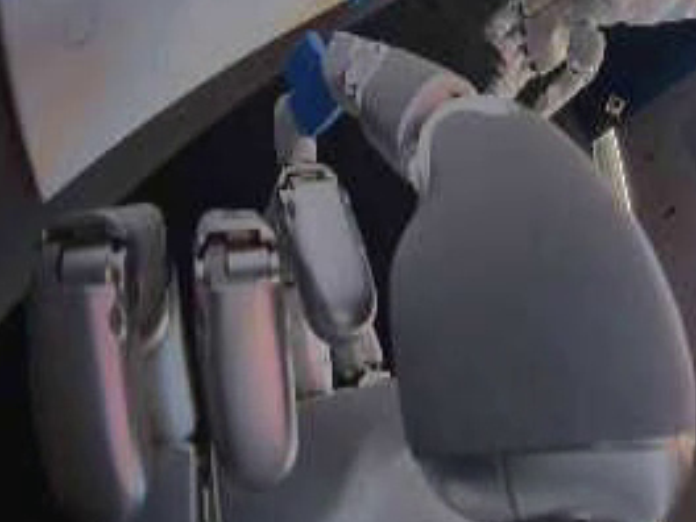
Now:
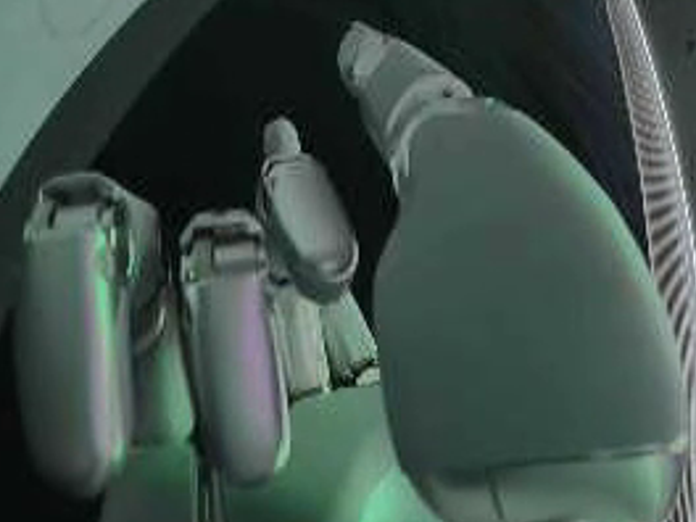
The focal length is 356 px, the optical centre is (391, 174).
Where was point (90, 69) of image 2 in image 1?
[161, 113]
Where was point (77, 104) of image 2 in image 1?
[138, 141]
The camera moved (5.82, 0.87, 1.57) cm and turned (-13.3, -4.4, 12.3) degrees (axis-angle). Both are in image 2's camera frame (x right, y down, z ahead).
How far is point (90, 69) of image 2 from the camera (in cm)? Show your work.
Match in image 1: (161, 113)
Lens distortion: too large to triangulate
Estimated depth ≈ 17.6 cm
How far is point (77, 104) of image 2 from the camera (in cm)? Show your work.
Match in image 1: (138, 141)
Lens distortion: too large to triangulate
Estimated depth ≈ 17.5 cm
